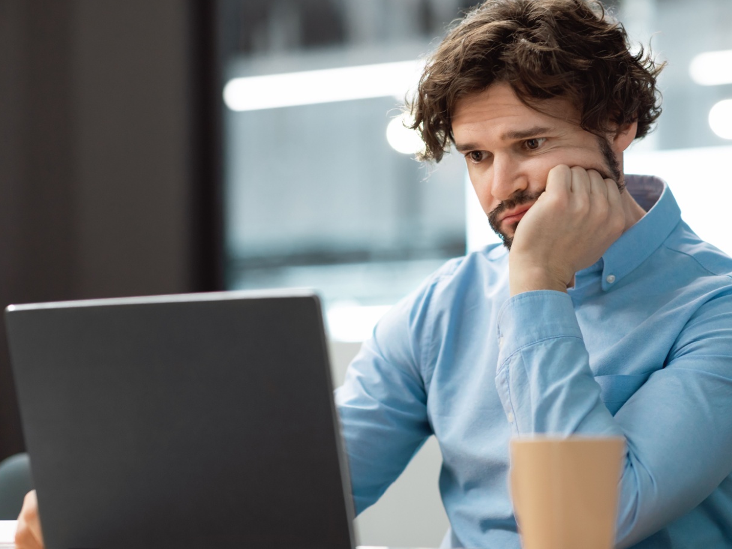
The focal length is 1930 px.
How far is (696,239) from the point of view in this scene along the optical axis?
2711 millimetres

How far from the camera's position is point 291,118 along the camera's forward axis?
7.28 metres

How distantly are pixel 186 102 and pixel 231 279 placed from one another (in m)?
0.64

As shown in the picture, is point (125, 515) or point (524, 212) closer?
point (125, 515)

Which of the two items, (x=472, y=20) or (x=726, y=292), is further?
(x=472, y=20)

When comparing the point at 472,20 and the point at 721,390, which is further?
the point at 472,20

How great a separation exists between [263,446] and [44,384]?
24 centimetres

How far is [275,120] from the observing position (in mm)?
7256

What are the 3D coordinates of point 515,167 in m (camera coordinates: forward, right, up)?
(2.68, 0.21, 0.15)

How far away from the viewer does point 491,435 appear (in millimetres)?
2618

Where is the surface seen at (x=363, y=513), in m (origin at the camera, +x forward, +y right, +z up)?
(3.50, 0.00, -0.43)

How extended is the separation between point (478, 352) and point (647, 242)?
330 millimetres

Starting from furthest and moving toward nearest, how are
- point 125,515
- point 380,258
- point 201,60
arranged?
point 380,258 → point 201,60 → point 125,515

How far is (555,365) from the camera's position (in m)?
2.07

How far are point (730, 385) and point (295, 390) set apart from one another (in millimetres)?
884

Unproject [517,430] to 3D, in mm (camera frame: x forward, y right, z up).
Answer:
(2157, 170, -175)

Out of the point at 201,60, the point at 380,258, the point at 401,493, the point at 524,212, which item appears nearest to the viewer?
the point at 524,212

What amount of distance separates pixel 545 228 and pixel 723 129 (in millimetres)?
4272

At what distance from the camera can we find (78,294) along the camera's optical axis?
4.67m

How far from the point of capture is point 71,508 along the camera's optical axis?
162cm

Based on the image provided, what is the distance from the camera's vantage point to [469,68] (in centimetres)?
278

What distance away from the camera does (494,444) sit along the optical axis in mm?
2593

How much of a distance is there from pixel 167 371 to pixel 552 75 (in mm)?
1309
